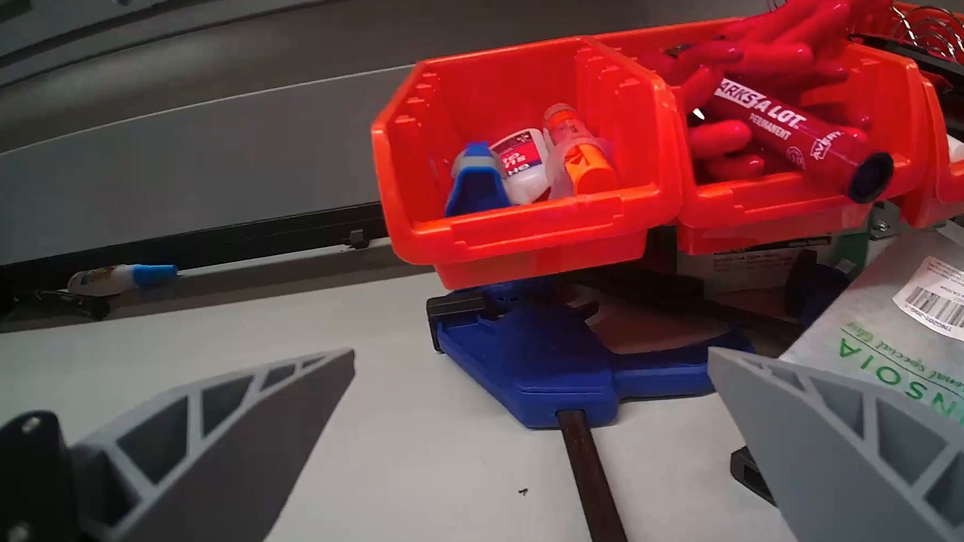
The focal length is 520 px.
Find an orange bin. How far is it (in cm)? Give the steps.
Position in the image: (407, 136)
Edges: (379, 185), (684, 135)
Apparent size = sqrt((684 - 379)^2 + (185 - 135)^2) = 309 px
Real size: about 10.6 cm
Distance from the camera = focal length * real size / apparent size = 520 * 10.6 / 309 = 17.8 cm
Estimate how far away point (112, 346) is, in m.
0.357
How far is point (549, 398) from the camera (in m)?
0.237
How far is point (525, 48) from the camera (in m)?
0.303
